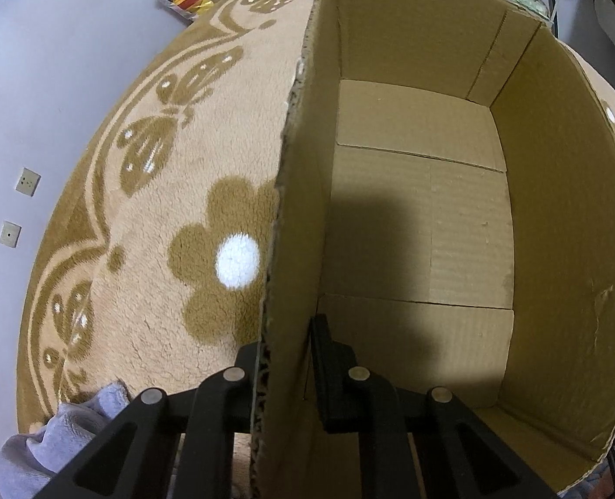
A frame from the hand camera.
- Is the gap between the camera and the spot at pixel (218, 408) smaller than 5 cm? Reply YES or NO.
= NO
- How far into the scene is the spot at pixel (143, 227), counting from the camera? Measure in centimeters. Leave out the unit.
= 19.1
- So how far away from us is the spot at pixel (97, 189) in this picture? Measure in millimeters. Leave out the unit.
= 224
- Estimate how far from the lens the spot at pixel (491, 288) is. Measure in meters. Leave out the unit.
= 0.145
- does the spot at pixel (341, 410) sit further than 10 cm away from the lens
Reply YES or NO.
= NO
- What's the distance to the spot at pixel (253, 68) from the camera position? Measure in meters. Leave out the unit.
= 0.215
